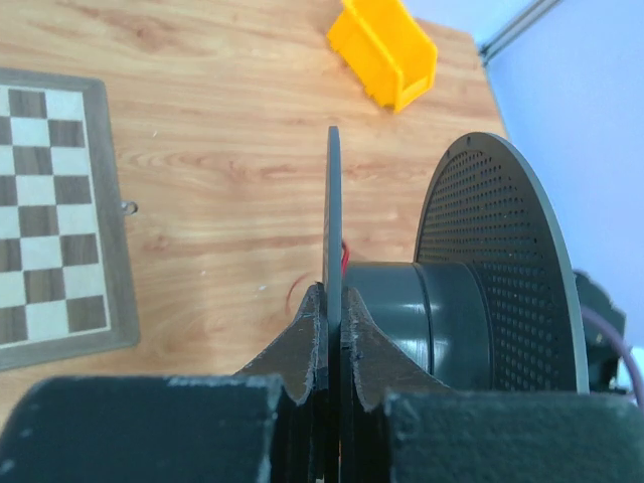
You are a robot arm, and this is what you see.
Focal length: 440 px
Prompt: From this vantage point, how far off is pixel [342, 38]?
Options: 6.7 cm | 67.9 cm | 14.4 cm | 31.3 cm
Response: 67.9 cm

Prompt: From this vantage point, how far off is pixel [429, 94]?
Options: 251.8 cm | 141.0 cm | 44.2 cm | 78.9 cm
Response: 78.9 cm

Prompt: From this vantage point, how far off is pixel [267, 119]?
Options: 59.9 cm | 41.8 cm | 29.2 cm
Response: 59.9 cm

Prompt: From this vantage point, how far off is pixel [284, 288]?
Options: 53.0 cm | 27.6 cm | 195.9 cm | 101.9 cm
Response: 53.0 cm

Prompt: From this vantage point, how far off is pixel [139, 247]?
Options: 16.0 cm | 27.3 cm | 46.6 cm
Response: 46.6 cm

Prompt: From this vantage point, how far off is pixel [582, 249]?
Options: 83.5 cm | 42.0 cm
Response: 83.5 cm

